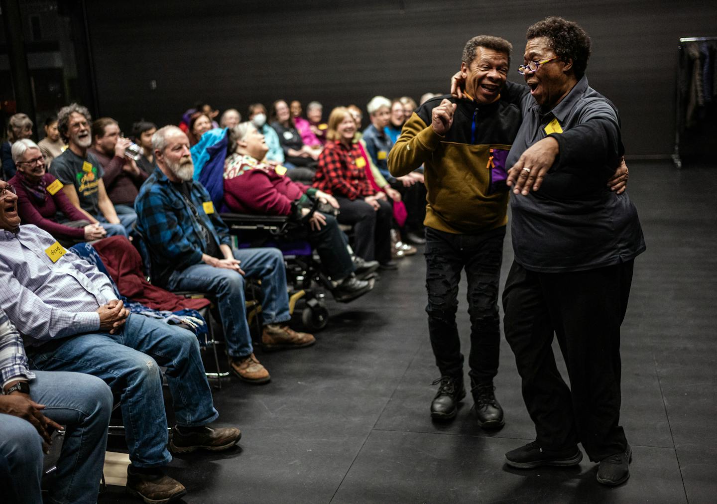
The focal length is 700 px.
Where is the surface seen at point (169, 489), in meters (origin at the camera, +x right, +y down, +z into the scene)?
(-0.62, 0.79, 2.32)

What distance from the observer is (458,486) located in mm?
2336

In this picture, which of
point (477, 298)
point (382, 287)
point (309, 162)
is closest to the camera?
point (477, 298)

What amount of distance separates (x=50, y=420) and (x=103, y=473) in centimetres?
61

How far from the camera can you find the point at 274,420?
9.66ft

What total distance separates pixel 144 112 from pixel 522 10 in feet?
21.2

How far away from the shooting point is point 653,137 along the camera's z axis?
10.6m

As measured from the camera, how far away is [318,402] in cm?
311

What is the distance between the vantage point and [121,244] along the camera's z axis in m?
3.03

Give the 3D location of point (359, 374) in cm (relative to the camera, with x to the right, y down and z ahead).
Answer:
(1, 60, 342)

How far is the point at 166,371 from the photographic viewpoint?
8.50 ft

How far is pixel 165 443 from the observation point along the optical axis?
2.34 meters

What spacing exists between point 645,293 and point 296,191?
232 cm

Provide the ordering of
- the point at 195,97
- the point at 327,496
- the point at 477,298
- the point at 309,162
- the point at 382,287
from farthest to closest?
the point at 195,97 → the point at 309,162 → the point at 382,287 → the point at 477,298 → the point at 327,496

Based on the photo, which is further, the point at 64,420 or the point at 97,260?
the point at 97,260

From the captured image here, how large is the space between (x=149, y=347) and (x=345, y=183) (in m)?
2.81

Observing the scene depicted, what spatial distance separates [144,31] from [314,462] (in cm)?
1084

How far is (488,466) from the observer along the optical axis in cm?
246

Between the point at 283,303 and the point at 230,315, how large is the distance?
1.76 ft

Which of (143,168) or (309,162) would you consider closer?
(143,168)

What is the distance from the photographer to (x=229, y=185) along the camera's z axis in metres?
4.11

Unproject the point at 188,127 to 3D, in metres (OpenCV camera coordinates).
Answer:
(-1.65, -1.21, 6.83)

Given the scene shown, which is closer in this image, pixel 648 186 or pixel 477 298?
pixel 477 298
